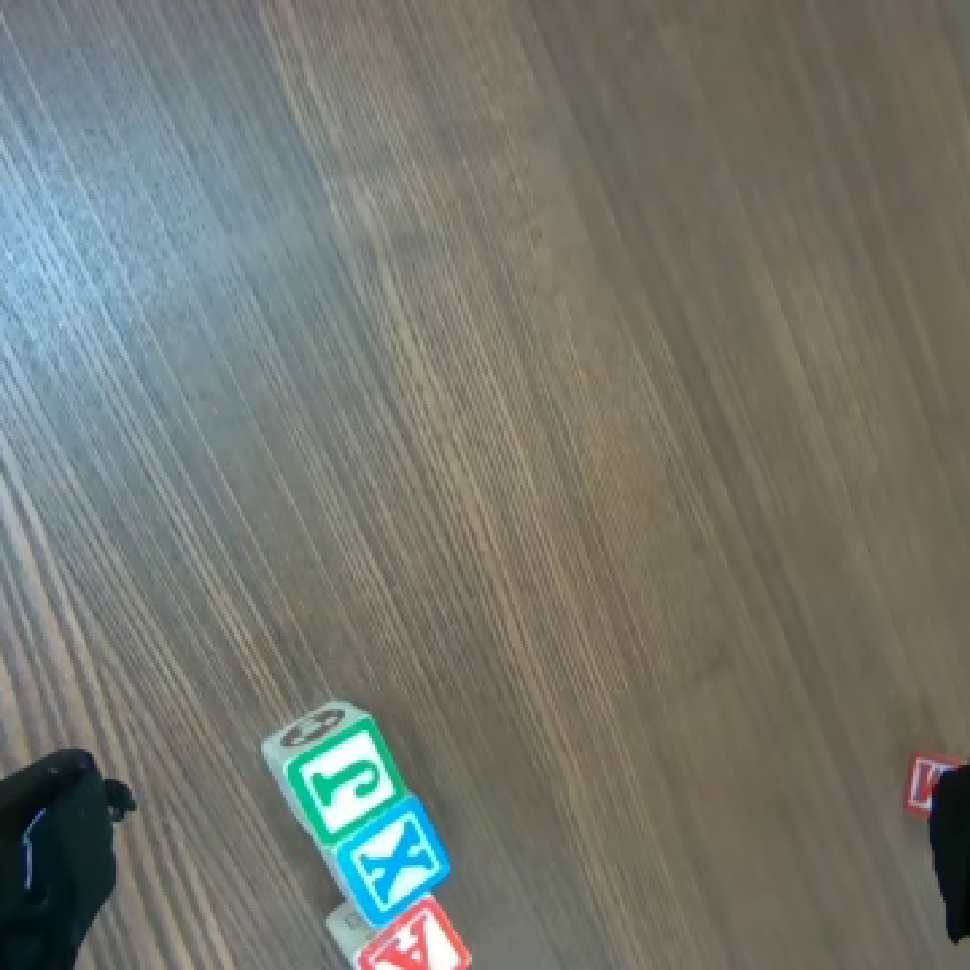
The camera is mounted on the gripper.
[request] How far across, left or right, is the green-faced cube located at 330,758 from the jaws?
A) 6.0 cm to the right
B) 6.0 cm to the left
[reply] B
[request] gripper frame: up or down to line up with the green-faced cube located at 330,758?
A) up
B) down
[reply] B
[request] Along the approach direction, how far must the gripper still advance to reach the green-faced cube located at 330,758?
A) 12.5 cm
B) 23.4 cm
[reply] A
